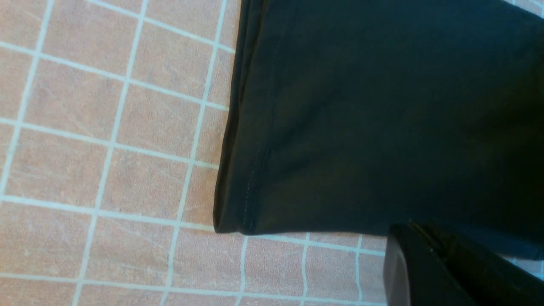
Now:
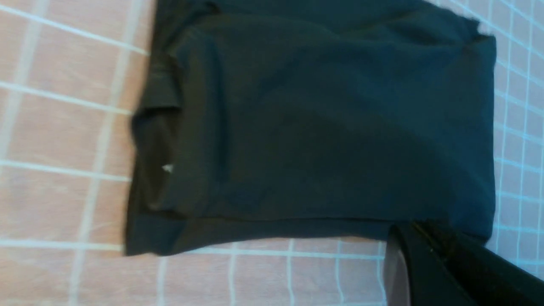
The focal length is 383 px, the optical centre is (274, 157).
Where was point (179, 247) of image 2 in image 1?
[260, 231]
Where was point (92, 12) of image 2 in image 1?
[189, 14]
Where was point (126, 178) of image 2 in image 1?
[214, 166]
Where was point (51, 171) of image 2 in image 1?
[154, 156]
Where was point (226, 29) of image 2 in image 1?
[305, 29]
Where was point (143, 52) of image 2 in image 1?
[230, 51]
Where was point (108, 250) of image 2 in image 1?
[199, 229]
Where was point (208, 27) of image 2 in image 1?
[289, 26]
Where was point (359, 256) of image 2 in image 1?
hidden
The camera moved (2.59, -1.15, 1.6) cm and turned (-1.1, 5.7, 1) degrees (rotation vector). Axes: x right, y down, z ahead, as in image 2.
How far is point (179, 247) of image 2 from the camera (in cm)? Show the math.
Same point in image 1: (260, 231)
Lens distortion: small
Without the rotation = (260, 231) rotated by (1.1, -5.7, -1) degrees = (223, 225)
Shift in x = 223 − 179 = 44 px
Pixels from centre = 223 − 274 = -51 px
Depth = (focal length × move right − pixels from centre × move ahead) / shift = (383 × 2.59 − (-51) × 1.6) / 44 = (991.97 − (-81.6)) / 44 = 1073.57 / 44 = 24.4 cm
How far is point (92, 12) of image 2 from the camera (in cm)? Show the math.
Same point in image 1: (189, 14)
Lens distortion: small
Without the rotation = (189, 14) rotated by (1.1, -5.7, -1) degrees = (144, 3)
Shift in x = 144 − 92 = 52 px
Pixels from centre = 144 − 274 = -130 px
Depth = (focal length × move right − pixels from centre × move ahead) / shift = (383 × 2.59 − (-130) × 1.6) / 52 = (991.97 − (-208)) / 52 = 1199.97 / 52 = 23.1 cm
